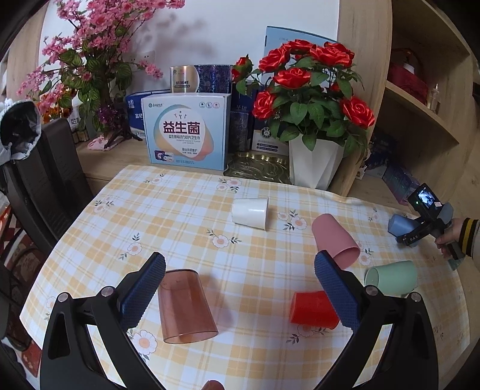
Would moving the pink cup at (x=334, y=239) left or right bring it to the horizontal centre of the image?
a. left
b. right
a.
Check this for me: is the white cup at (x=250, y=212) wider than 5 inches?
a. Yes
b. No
b.
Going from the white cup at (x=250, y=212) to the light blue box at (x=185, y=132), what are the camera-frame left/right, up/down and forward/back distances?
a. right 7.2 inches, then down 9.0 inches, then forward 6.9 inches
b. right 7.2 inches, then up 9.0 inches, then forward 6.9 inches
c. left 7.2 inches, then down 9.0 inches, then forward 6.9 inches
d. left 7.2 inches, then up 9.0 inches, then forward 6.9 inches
d.
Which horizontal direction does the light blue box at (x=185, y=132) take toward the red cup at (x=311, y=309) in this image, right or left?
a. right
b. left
a.
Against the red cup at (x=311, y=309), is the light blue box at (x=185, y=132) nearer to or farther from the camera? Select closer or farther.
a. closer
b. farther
b.
